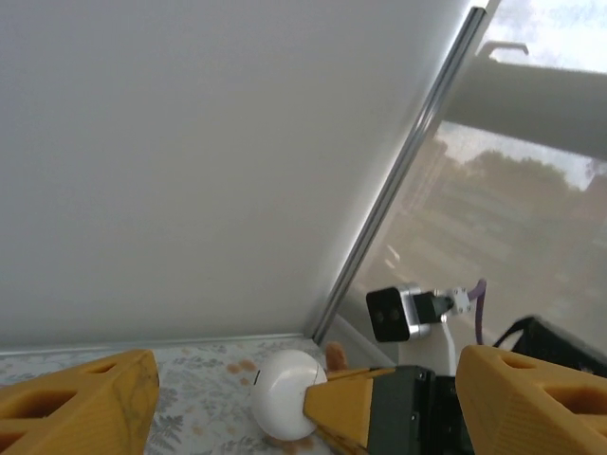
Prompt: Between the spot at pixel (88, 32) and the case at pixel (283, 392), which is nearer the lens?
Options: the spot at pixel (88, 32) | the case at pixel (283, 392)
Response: the case at pixel (283, 392)

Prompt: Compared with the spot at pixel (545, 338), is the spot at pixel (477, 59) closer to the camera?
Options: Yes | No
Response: No

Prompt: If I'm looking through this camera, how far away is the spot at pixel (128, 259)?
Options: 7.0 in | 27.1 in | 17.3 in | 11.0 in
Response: 27.1 in

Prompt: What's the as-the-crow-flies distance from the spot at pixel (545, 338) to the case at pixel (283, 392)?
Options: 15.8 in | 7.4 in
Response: 7.4 in

